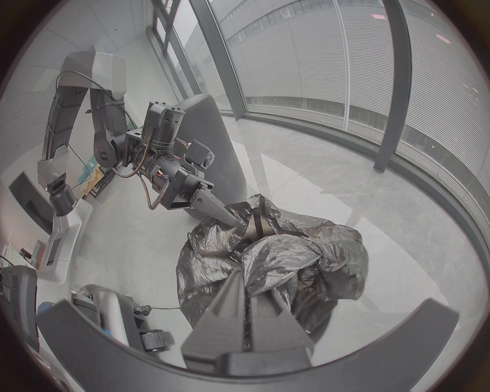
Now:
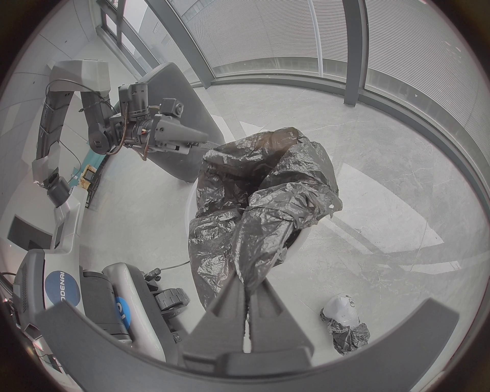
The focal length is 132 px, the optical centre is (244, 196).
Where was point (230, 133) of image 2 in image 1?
[253, 178]
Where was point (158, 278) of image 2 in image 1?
[146, 313]
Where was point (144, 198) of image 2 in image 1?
[150, 218]
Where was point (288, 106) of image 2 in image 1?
[317, 161]
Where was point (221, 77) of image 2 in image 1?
[253, 113]
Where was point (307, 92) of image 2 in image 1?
[337, 148]
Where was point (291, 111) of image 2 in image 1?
[319, 169]
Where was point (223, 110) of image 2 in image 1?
[249, 150]
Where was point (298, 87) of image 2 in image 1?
[328, 140]
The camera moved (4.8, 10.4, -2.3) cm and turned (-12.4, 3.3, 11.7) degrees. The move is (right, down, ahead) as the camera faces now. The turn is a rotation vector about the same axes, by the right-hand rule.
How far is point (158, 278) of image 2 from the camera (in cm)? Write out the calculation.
Match in image 1: (146, 313)
Lens distortion: too large to triangulate
Depth by eye ≈ 43.7 cm
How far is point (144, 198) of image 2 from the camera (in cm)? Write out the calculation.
Match in image 1: (150, 218)
Lens distortion: too large to triangulate
Depth by eye ≈ 82.7 cm
